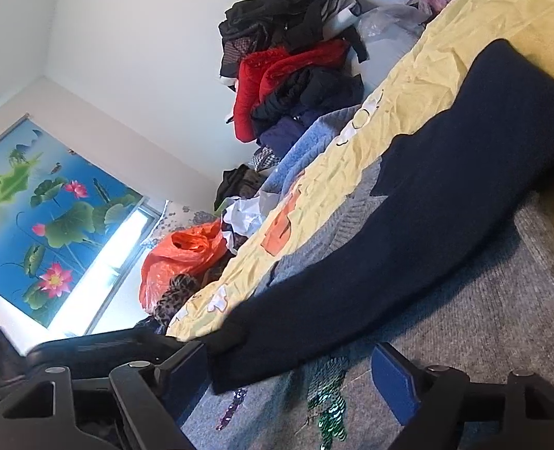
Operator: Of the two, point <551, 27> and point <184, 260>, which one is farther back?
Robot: Point <184, 260>
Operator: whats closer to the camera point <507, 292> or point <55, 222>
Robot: Point <507, 292>
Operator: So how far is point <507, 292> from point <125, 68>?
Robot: 307.2 centimeters
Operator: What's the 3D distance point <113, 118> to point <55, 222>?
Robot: 113.3 centimeters
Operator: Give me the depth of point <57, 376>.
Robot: 7.8 centimeters
